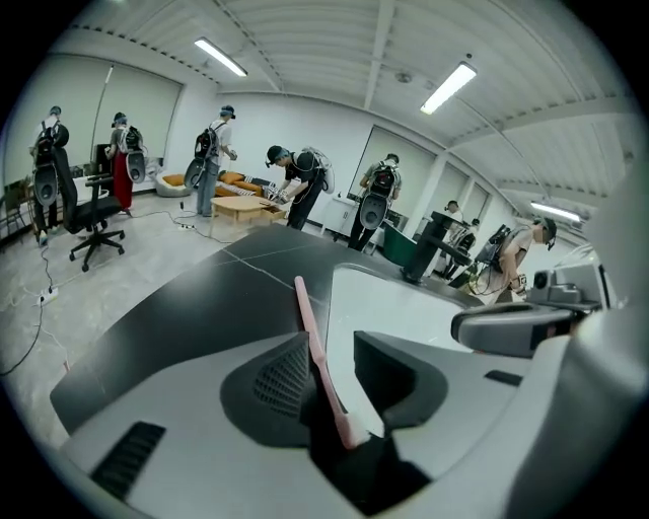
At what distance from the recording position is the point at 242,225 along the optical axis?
7.140 feet

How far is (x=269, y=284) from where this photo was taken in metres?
0.19

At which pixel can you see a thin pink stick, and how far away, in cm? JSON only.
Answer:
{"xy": [306, 315], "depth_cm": 15.3}

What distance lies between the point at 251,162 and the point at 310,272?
3924 mm

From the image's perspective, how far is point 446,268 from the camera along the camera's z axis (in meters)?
3.17

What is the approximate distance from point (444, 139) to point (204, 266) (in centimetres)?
415.2

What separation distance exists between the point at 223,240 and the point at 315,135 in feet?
9.29

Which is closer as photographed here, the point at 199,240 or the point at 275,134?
the point at 199,240

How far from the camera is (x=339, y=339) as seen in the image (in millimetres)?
156

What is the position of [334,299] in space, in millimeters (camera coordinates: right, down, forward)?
(10, 58, 216)

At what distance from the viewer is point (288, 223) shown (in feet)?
7.06

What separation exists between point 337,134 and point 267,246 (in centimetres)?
358.6

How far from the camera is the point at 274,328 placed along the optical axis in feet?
0.45

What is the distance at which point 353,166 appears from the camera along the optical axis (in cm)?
298.2

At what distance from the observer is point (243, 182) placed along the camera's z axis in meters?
2.81

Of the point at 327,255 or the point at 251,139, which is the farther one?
the point at 251,139

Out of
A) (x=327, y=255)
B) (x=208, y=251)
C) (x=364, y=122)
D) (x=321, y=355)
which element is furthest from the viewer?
(x=364, y=122)

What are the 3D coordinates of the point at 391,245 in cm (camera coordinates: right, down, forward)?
(127.0, -26.3, 288.0)
